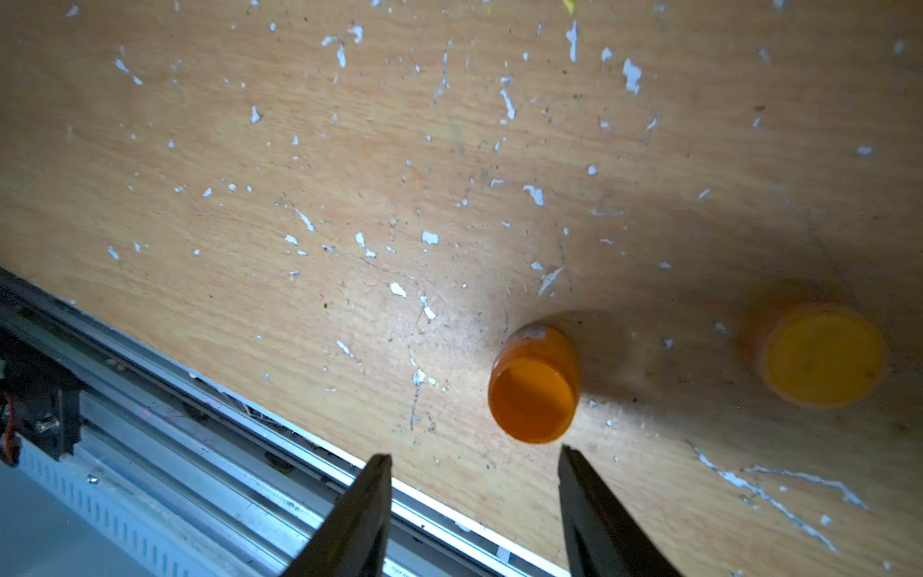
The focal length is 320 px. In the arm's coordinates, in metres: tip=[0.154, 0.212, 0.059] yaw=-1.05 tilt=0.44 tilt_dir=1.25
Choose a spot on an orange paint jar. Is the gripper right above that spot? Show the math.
Orange paint jar: at (532, 395)
Where the gripper would land: (488, 426)
Error right in the image ≈ 0.016 m
Error up in the image ≈ 0.013 m
Image right, in the arm's axes = (cos(yaw), sin(yaw)) = (cos(-1.05), sin(-1.05)) = (0.498, -0.867)
Image up, in the arm's axes = (-sin(yaw), cos(yaw)) = (0.867, 0.498)
Move = error right × image right + error up × image up = 0.016 × (0.498, -0.867) + 0.013 × (0.867, 0.498) = (0.019, -0.007) m
Goal = tip + move = (0.154, 0.212) + (0.019, -0.007) = (0.173, 0.205) m
Distance to move = √(0.019² + (-0.007)²) = 0.02025 m
Lined up (within 0.02 m)? 0.02025 ≥ 0.02, so no
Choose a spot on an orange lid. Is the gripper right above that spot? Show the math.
Orange lid: at (819, 360)
Where the gripper would land: (488, 426)
Error right in the image ≈ 0.103 m
Error up in the image ≈ 0.027 m
Image right, in the arm's axes = (cos(yaw), sin(yaw)) = (cos(-1.05), sin(-1.05)) = (0.498, -0.867)
Image up, in the arm's axes = (-sin(yaw), cos(yaw)) = (0.867, 0.498)
Move = error right × image right + error up × image up = 0.103 × (0.498, -0.867) + 0.027 × (0.867, 0.498) = (0.075, -0.076) m
Goal = tip + move = (0.154, 0.212) + (0.075, -0.076) = (0.229, 0.136) m
Distance to move = √(0.075² + (-0.076)²) = 0.107 m
Lined up (within 0.02 m)? 0.107 ≥ 0.02, so no
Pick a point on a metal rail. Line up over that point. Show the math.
Metal rail: at (200, 424)
Where the gripper would land: (488, 426)
Error right in the image ≈ -0.219 m
Error up in the image ≈ -0.060 m
Image right, in the arm's axes = (cos(yaw), sin(yaw)) = (cos(-1.05), sin(-1.05)) = (0.498, -0.867)
Image up, in the arm's axes = (-sin(yaw), cos(yaw)) = (0.867, 0.498)
Move = error right × image right + error up × image up = -0.219 × (0.498, -0.867) + (-0.060) × (0.867, 0.498) = (-0.161, 0.160) m
Goal = tip + move = (0.154, 0.212) + (-0.161, 0.160) = (-0.007, 0.372) m
Distance to move = √((-0.161)² + 0.160²) = 0.227 m
Lined up to begin with (within 0.02 m)? 0.227 ≥ 0.02, so no
